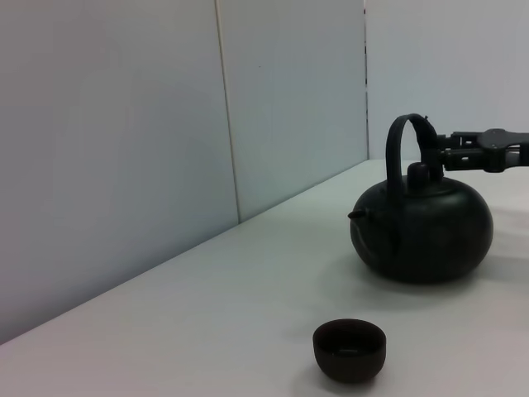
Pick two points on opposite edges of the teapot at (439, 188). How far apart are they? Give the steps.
Physical span ≈ 17.0 cm
Edges: (395, 281), (466, 132)
Span in pixels = √((466 - 395)² + (281 - 132)²) = 165 px
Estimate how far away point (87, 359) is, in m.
0.42
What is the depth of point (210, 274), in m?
0.56
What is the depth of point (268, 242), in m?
0.63
